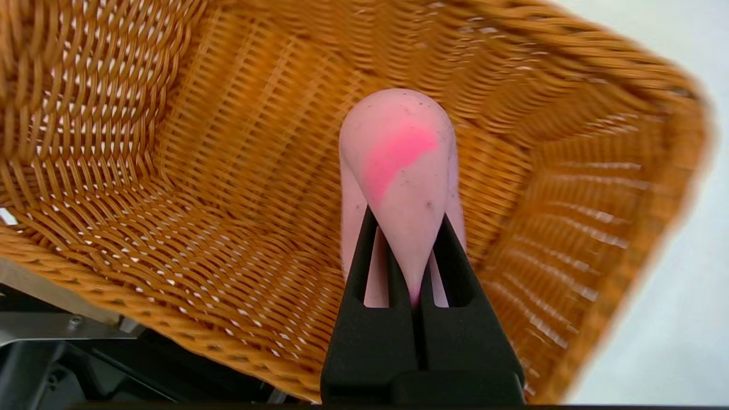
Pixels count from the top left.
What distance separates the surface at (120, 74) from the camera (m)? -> It's about 0.208 metres away.
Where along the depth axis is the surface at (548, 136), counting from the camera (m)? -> It's 0.216 metres away.
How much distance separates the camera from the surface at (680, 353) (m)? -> I'd estimate 0.245 metres.
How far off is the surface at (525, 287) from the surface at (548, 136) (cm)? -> I'd say 8.9 centimetres.
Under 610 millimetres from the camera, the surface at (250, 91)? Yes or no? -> yes
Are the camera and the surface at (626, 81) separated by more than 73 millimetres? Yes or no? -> yes
